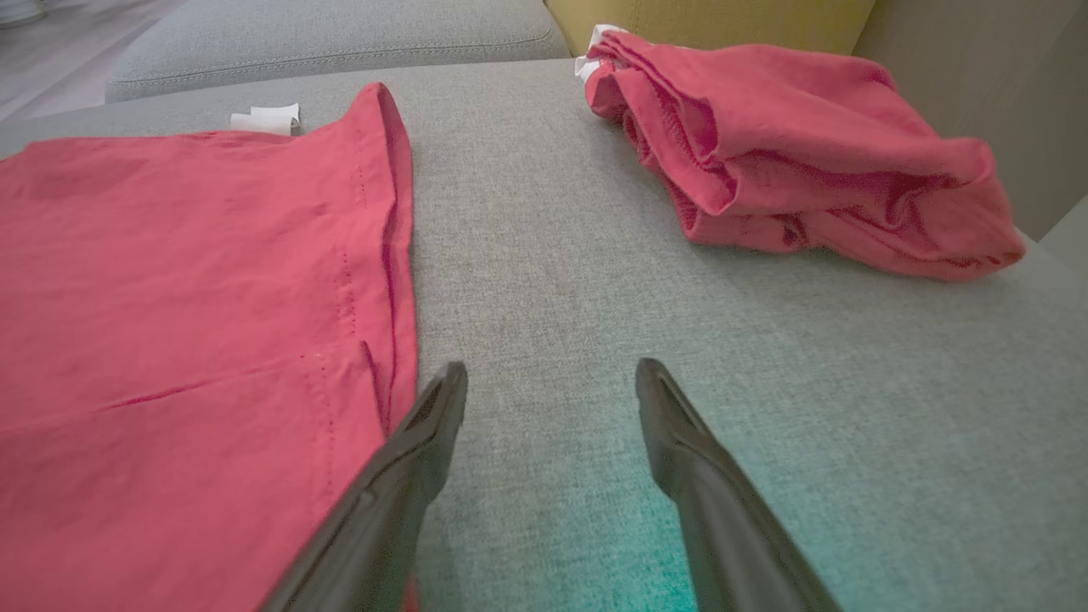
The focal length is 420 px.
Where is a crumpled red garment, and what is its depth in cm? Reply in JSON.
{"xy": [808, 195], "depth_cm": 13.8}
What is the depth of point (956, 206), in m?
0.135
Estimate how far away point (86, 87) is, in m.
1.316
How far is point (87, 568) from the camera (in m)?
0.086
